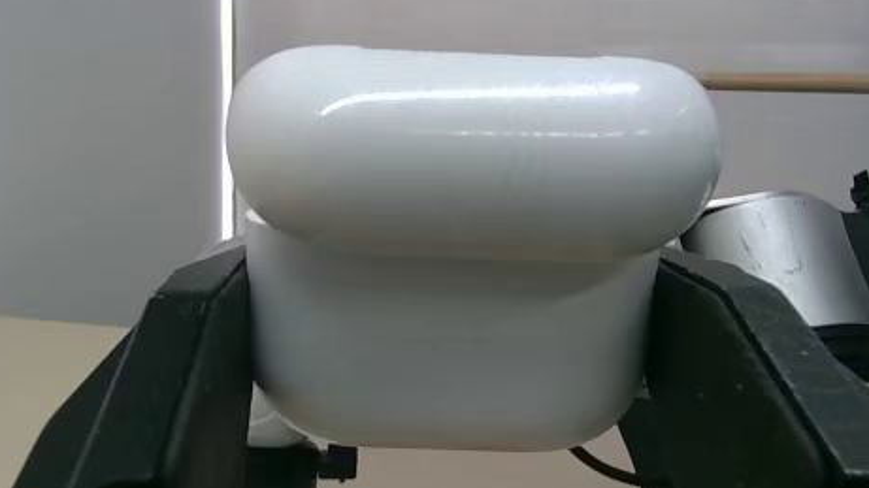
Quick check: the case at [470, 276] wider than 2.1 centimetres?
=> Yes.
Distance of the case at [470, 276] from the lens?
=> About 0.084 metres.
